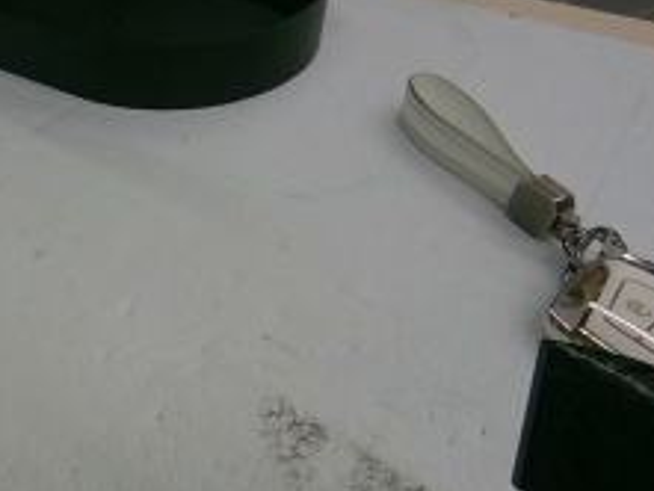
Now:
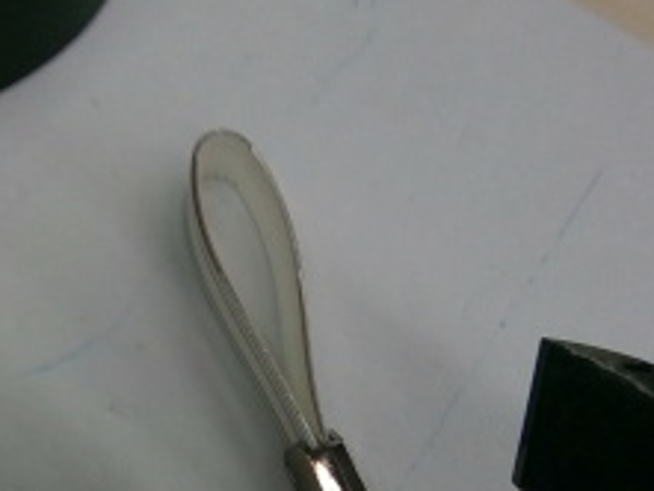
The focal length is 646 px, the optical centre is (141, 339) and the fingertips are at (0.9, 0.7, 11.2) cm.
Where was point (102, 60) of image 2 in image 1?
[326, 71]
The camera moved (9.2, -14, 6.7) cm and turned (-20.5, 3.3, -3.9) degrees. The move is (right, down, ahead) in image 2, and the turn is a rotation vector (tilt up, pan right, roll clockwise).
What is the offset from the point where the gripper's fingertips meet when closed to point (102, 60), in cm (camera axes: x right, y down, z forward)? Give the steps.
Match in image 1: (326, 71)
Lens distortion: small
Without the rotation = (326, 71) rotated by (20.5, -3.3, 3.9) degrees = (358, -238)
Disparity in y = -238 − 60 = -298 px
Pixels from centre = -238 − 339 = -577 px
Depth = (focal length × move down − pixels from centre × move ahead) ÷ disparity = (646 × (-14) − (-577) × 6.7) ÷ (-298) = (-9044 − (-3865.9)) ÷ (-298) = -5178.1 ÷ (-298) = 17.4 cm
Right of the camera = (x − centre x) × depth ÷ focal length = (102 − 141) × 17.4 ÷ 646 = -1.1 cm
Down from the camera = (y − centre y) × depth ÷ focal length = (60 − 339) × 17.4 ÷ 646 = -7.5 cm
Offset = (right, down, depth) − fingertips = (-1.1, -7.5, 17.4) − (0.9, 0.7, 11.2) = (-2.0, -8.2, 6.2) cm
Would closing now pinch that exact spot? no
